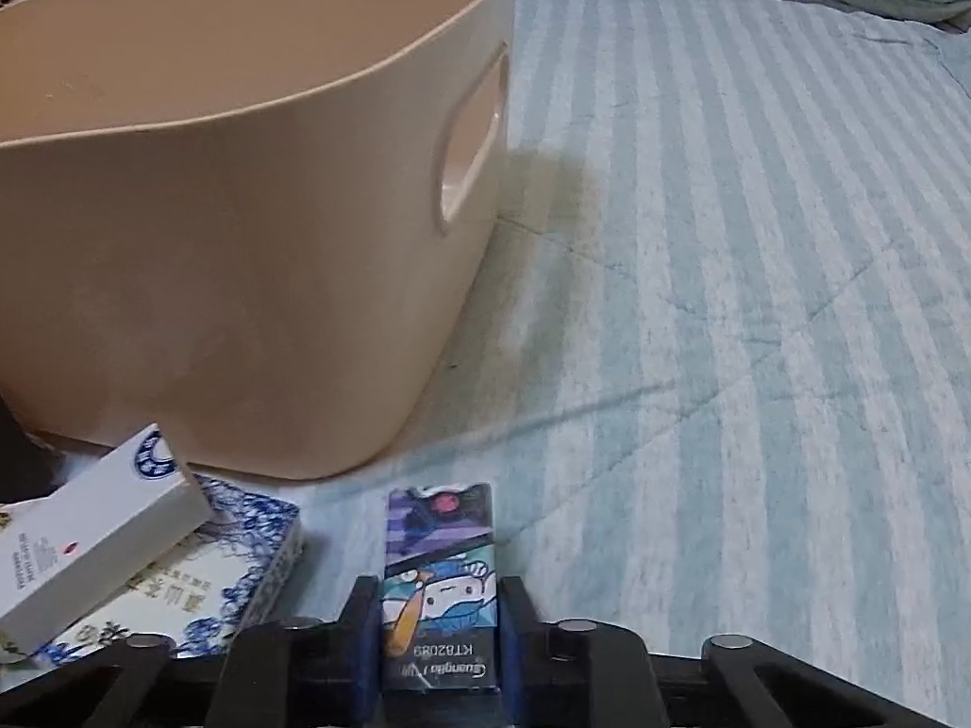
(1) Planning a pinch grasp: is the small dark cartoon-printed box at column 442, row 565 narrower than the 5 centimetres finger gap?
Solution: Yes
(2) Distance of the white box at column 69, row 553 from the lens? (Unit: cm)
Solution: Roughly 14.3 centimetres.
(3) Calculate the distance from the white box at column 69, row 553 to the small dark cartoon-printed box at column 442, row 565. (Unit: cm)
Solution: Close to 8.5 centimetres.
